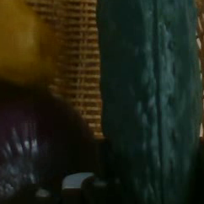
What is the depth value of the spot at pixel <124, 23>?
15.3 cm
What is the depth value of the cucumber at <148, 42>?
15.0 cm
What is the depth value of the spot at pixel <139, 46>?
15.1 cm
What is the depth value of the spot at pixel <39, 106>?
25.6 cm
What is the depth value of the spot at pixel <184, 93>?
15.6 cm
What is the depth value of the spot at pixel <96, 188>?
13.3 cm
